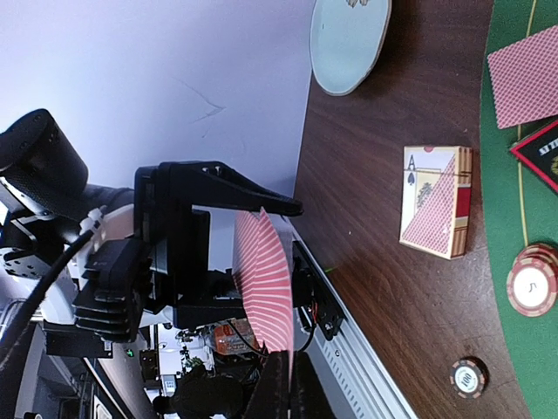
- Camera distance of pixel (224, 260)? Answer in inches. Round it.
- 27 in
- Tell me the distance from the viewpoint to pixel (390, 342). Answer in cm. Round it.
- 31 cm
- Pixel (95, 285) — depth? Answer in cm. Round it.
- 10 cm
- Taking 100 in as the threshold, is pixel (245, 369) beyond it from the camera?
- Yes
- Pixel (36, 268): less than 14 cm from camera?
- No
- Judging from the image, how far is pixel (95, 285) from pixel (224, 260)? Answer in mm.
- 601 mm
